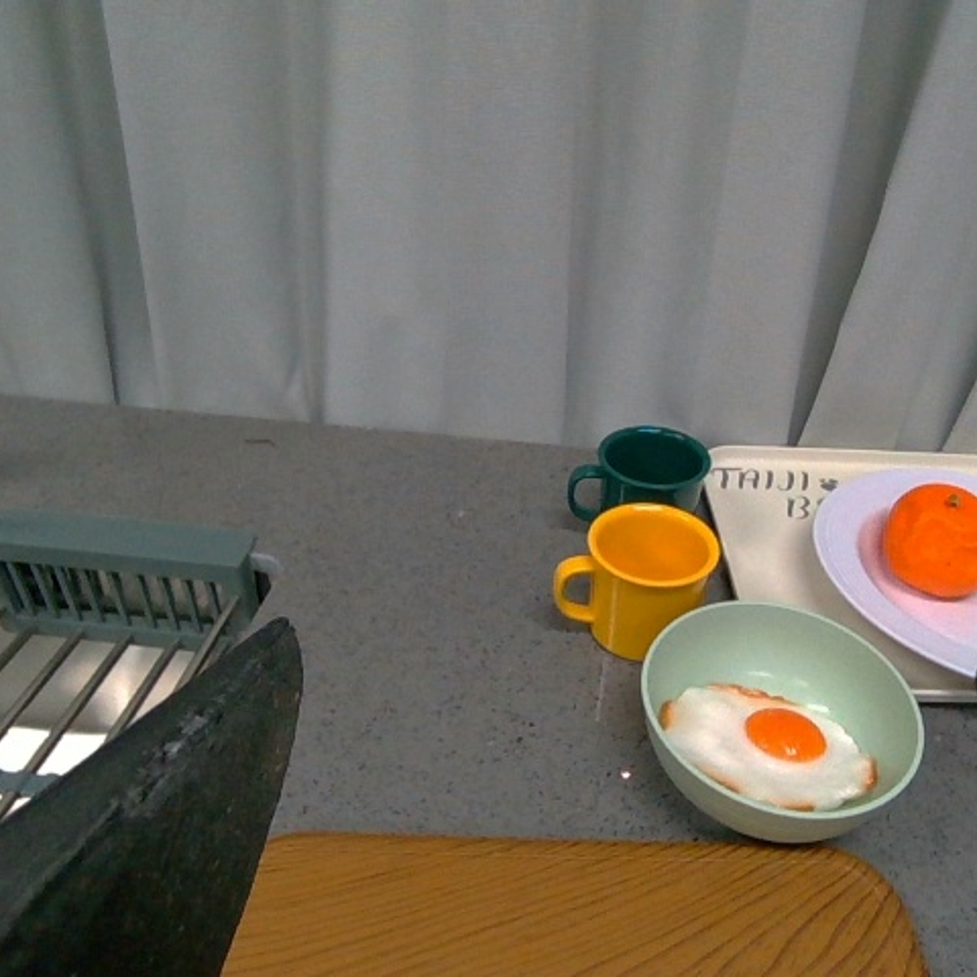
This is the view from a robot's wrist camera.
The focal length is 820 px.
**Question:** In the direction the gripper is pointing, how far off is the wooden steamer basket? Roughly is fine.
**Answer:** I don't see the wooden steamer basket anywhere in the frame.

